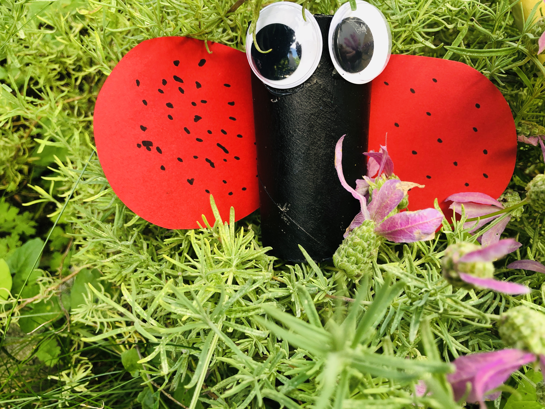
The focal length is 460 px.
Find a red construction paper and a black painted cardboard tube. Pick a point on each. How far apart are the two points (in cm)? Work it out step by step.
Red construction paper: pixel (181, 136), depth ≈ 19.9 cm
Black painted cardboard tube: pixel (308, 158), depth ≈ 18.5 cm
Difference across the image ≈ 5.6 cm
Depth difference = 19.9 - 18.5 = 1.4 cm
Total distance = √(difference across the image² + depth difference²) = √(5.6² + 1.4²) = 5.8 cm
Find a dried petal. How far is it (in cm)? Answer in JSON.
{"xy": [344, 181], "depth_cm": 17.9}
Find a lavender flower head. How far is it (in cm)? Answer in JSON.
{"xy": [380, 221], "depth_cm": 17.3}
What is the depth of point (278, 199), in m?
0.192
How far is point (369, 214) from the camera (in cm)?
17.6
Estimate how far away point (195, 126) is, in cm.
20.1
